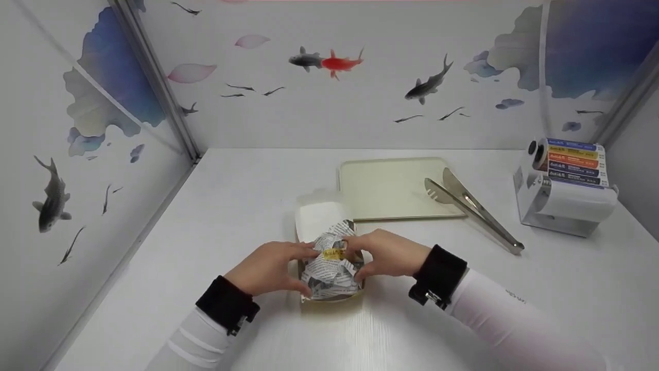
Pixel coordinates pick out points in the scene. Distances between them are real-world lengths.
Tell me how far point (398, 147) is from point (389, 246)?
48.1cm

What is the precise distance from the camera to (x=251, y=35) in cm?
67.5

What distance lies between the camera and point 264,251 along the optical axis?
46.5 centimetres

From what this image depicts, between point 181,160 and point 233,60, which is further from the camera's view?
point 181,160

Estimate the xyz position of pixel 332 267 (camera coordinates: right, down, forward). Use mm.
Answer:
(14, 144, 477)

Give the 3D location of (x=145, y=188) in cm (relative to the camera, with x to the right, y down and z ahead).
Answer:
(-48.3, 1.0, 73.5)

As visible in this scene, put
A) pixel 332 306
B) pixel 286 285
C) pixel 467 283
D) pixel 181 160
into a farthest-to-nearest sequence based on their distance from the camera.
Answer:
1. pixel 181 160
2. pixel 332 306
3. pixel 286 285
4. pixel 467 283

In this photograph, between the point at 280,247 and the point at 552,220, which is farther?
the point at 552,220

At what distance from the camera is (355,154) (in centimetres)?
84.4

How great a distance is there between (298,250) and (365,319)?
0.172 meters

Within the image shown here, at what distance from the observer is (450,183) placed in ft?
2.249

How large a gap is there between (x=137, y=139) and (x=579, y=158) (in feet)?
3.371

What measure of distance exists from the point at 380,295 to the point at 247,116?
626mm

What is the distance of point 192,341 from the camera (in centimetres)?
36.5

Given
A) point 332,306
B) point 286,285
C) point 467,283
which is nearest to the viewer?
point 467,283

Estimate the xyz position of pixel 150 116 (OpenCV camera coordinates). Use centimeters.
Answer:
(-47.6, -18.7, 74.7)

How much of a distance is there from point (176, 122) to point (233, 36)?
12.73 inches

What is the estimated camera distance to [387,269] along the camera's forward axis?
1.425ft

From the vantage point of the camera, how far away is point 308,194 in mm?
647

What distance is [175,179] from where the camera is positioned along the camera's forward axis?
85.3 cm

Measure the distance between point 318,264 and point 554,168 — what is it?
1.722 feet

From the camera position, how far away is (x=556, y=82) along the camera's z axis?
677 millimetres
